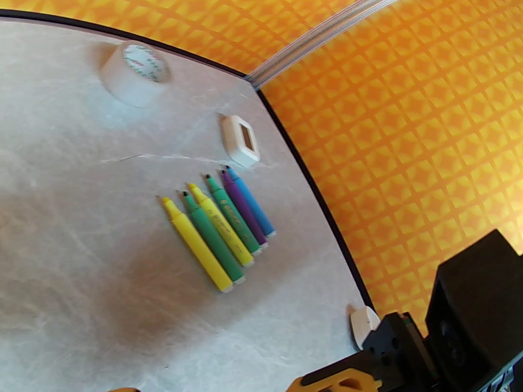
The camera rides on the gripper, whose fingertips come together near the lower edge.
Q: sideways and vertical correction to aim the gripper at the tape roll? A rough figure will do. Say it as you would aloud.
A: Left by eight centimetres, up by ten centimetres
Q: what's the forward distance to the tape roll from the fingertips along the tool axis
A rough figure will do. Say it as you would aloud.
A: Thirty-three centimetres
